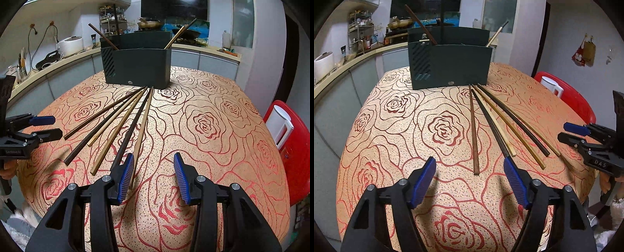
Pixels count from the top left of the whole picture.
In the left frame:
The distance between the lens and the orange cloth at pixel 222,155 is 0.159 meters.
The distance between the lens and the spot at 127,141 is 0.178 meters.
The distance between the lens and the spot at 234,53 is 0.785 meters.
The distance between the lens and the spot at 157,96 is 0.288 meters.
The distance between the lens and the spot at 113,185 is 0.073 meters.
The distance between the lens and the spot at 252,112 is 0.252 meters.
